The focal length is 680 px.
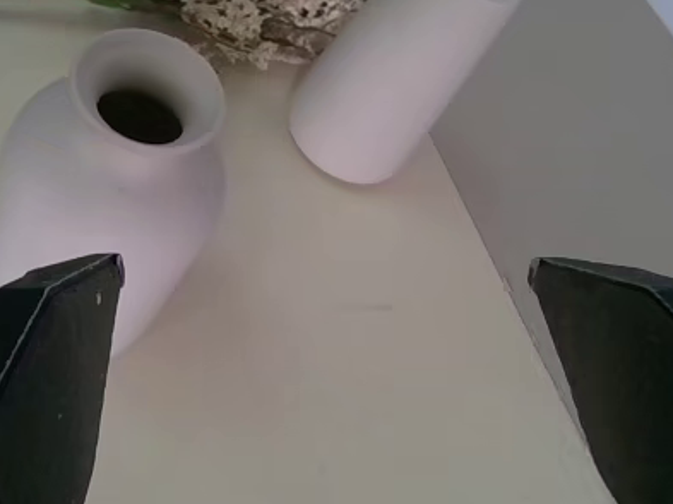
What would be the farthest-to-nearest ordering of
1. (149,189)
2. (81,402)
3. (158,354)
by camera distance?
(158,354) → (149,189) → (81,402)

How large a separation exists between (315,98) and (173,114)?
0.18 meters

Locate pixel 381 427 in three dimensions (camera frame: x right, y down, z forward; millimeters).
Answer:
(23, 91, 362)

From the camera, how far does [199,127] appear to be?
20.8 cm

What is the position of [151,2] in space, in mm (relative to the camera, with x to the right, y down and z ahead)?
(-105, -142, 369)

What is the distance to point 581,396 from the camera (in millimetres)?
96

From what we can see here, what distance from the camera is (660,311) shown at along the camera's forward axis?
7.8cm

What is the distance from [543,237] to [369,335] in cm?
19.6

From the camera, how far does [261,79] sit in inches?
17.24

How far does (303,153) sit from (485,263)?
15.0 cm

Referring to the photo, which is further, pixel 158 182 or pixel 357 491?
pixel 357 491

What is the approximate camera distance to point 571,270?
0.10 m

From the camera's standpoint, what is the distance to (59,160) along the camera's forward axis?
8.14 inches

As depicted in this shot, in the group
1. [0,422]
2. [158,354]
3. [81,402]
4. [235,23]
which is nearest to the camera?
[0,422]

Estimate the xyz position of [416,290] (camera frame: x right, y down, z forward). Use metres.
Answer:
(0.049, 0.023, 0.424)

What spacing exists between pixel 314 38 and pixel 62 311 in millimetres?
346

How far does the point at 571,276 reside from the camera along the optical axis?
3.77 inches

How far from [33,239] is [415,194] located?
0.28 metres

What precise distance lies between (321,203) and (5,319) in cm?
34.9

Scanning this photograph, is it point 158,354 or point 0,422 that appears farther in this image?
point 158,354

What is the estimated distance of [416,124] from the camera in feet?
1.29

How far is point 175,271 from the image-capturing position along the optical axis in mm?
254

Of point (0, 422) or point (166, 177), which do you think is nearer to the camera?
point (0, 422)
